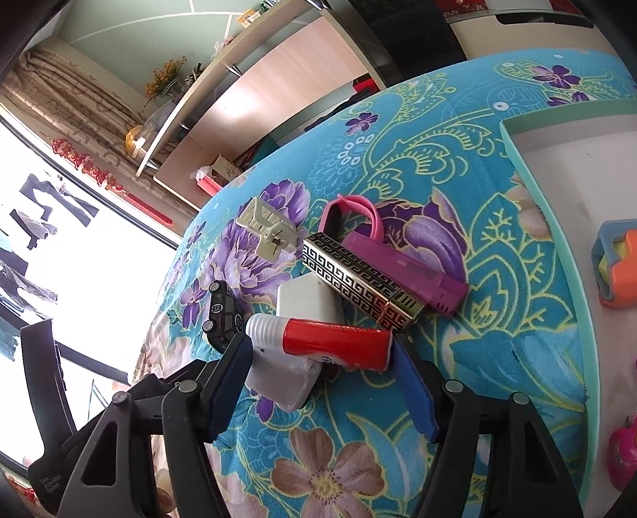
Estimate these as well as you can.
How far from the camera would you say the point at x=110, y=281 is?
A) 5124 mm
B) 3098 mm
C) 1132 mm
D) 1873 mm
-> C
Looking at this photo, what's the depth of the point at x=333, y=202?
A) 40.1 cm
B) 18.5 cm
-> B
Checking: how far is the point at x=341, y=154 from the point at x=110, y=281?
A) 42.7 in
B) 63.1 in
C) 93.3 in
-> B
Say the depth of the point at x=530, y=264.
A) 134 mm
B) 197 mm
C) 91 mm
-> C
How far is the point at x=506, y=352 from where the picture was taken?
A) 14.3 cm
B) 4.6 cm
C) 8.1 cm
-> C
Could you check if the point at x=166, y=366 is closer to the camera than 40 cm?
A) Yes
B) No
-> A
